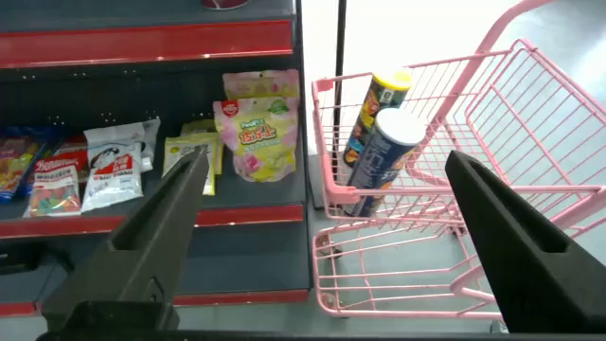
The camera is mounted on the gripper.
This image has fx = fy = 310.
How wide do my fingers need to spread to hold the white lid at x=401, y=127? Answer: about 6.5 cm
